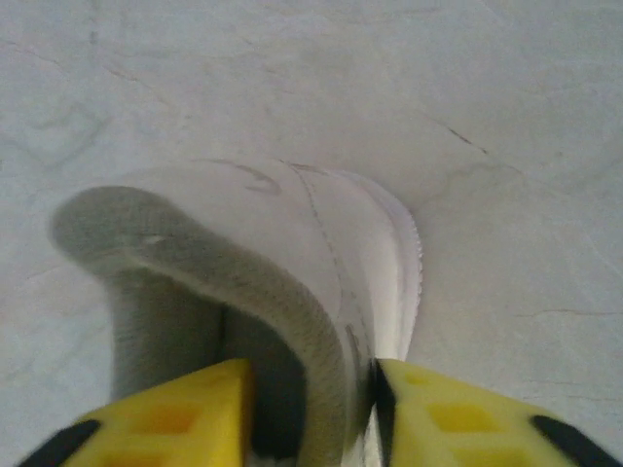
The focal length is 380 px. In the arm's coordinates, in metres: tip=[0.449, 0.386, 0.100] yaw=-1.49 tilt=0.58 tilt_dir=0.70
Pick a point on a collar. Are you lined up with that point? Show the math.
Collar: at (293, 282)
Going straight down, the gripper lands at: (313, 379)
Error right in the image ≈ 0.005 m, after correcting for the viewing angle (in raw pixels, the point is left of the landing spot)
Error up in the image ≈ 0.027 m
Image right, in the arm's axes = (cos(yaw), sin(yaw)) = (cos(-1.49), sin(-1.49)) = (0.081, -0.997)
Image up, in the arm's axes = (-sin(yaw), cos(yaw)) = (0.997, 0.081)
Move = error right × image right + error up × image up = 0.005 × (0.081, -0.997) + 0.027 × (0.997, 0.081) = (0.027, -0.003) m
Target = tip + move = (0.449, 0.386) + (0.027, -0.003) = (0.476, 0.383) m
Distance to move = √(0.027² + (-0.003)²) = 0.027 m
Lined up (within 0.02 m)? 0.027 ≥ 0.02, so no
